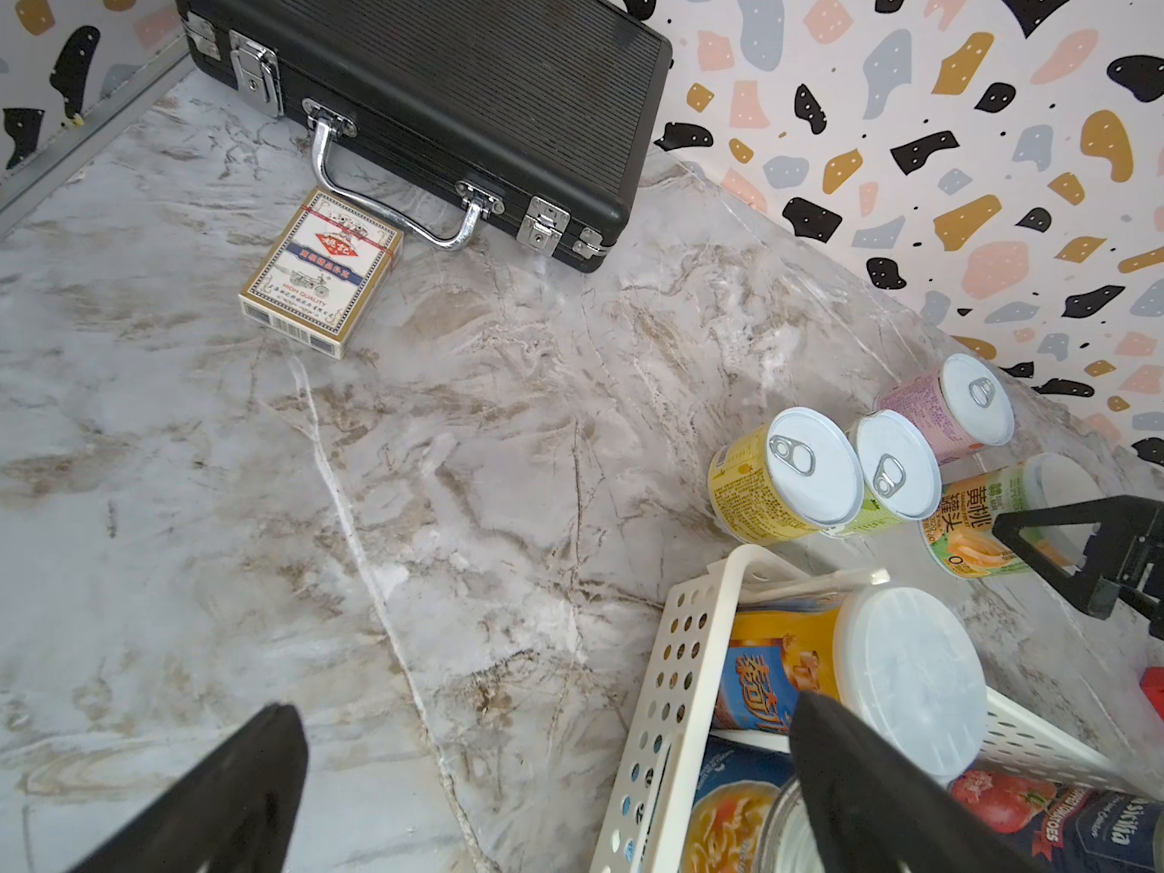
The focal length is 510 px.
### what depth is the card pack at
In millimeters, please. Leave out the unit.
298

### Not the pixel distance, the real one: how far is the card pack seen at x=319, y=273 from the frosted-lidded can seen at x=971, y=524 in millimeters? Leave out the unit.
488

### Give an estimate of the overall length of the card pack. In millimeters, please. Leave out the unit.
89

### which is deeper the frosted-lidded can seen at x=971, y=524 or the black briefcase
frosted-lidded can

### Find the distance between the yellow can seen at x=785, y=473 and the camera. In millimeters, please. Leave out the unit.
313

